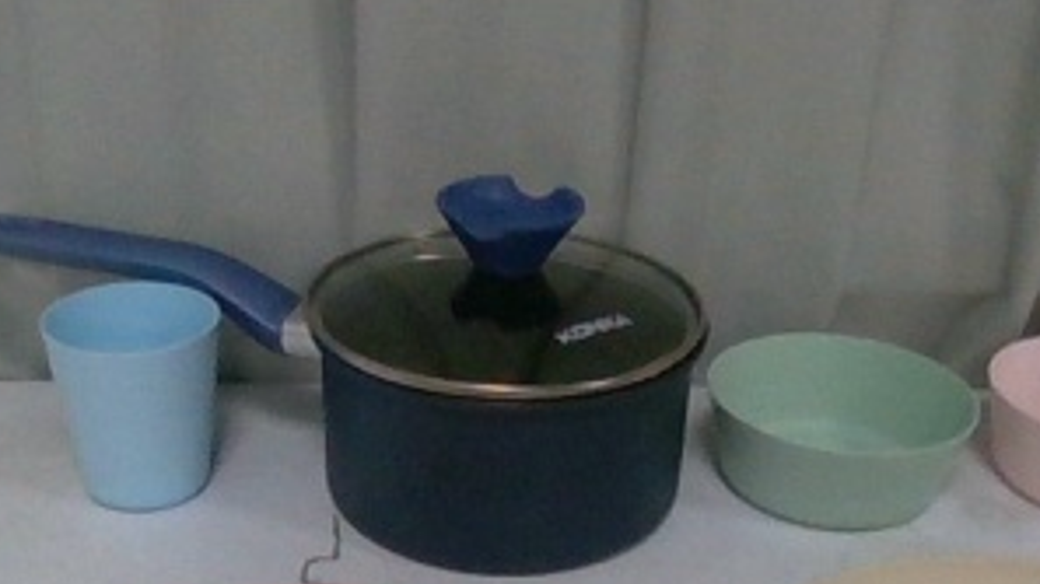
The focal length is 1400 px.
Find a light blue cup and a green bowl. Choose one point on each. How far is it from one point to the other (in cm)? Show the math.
Light blue cup: at (131, 344), depth ≈ 63.1 cm
Green bowl: at (887, 414), depth ≈ 66.3 cm
Difference in the image plane ≈ 35.4 cm
Depth difference = 66.3 - 63.1 = 3.2 cm
Straight-line distance = √(difference in the image plane² + depth difference²) = √(35.4² + 3.2²) = 35.5 cm
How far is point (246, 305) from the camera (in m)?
0.624
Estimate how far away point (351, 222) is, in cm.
66.0
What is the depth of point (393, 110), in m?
0.624
